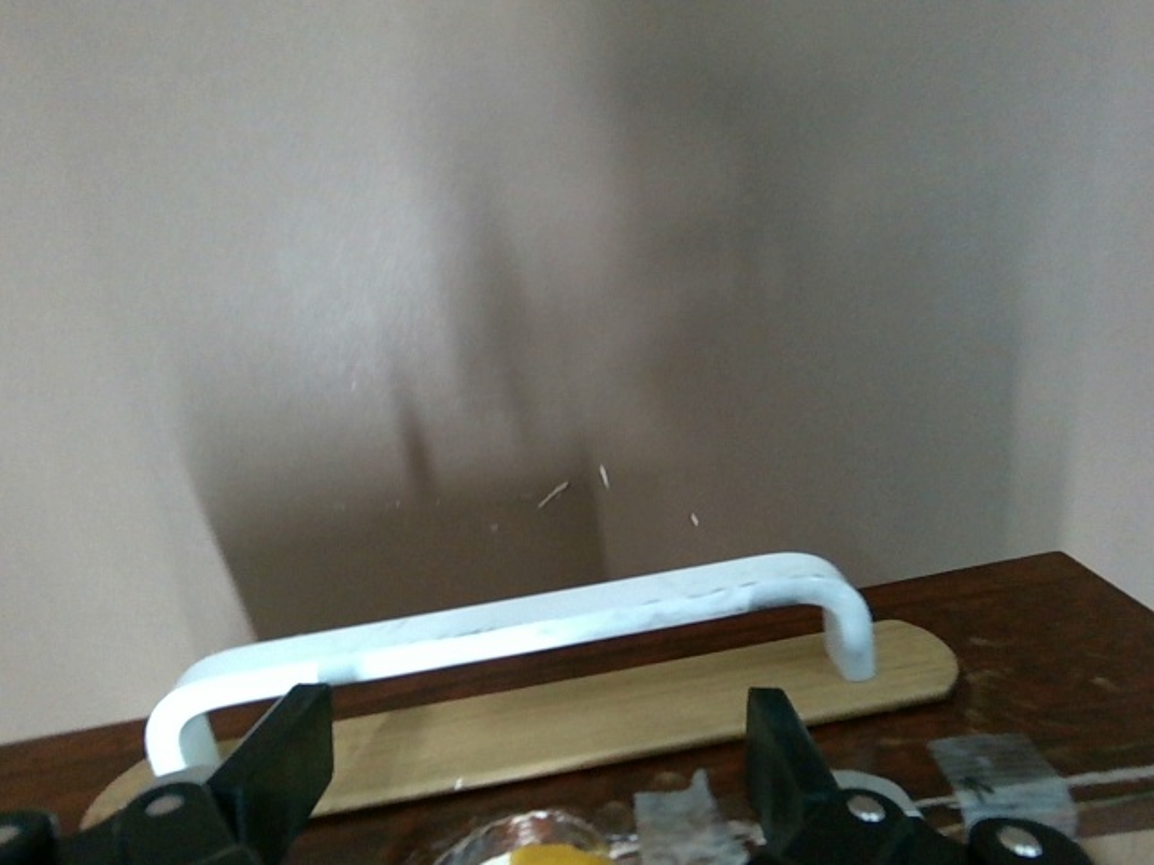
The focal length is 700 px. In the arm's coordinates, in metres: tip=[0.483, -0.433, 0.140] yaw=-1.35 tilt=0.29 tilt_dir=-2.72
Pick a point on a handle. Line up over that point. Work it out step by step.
Handle: at (518, 626)
Spot straight below the gripper: (537, 460)
Error right in the image ≈ -0.005 m
Error up in the image ≈ 0.016 m, ignoring height (the point only appears below the landing spot because of the viewpoint)
Image right, in the arm's axes = (cos(yaw), sin(yaw)) = (cos(-1.35), sin(-1.35)) = (0.219, -0.976)
Image up, in the arm's axes = (-sin(yaw), cos(yaw)) = (0.976, 0.219)
Move = error right · image right + error up · image up = -0.005 · (0.219, -0.976) + 0.016 · (0.976, 0.219) = (0.015, 0.008) m
Goal = tip + move = (0.483, -0.433) + (0.015, 0.008) = (0.498, -0.425) m
Length of the move = √(0.015² + 0.008²) = 0.017 m
Lined up before moving (within 0.02 m)? 0.017 < 0.02, so yes
